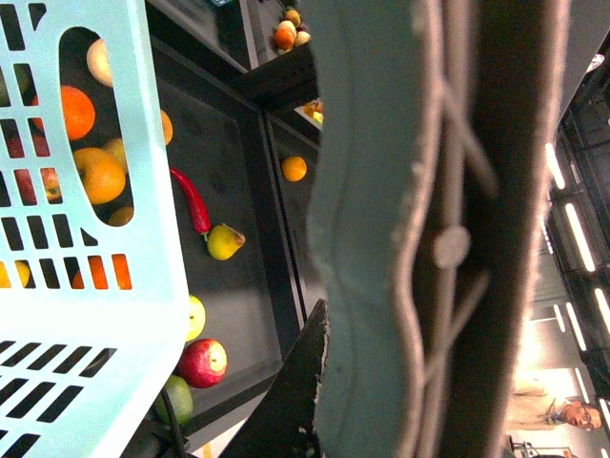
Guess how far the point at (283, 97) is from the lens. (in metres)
1.024 m.
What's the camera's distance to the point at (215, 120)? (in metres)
Roughly 0.925 m.
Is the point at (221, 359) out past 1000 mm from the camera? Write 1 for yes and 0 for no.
0
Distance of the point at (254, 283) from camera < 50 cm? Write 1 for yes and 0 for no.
0
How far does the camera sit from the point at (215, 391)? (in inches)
28.3 in or so.
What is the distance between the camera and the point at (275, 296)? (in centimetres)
The point at (275, 296) sits about 93.7 cm away.
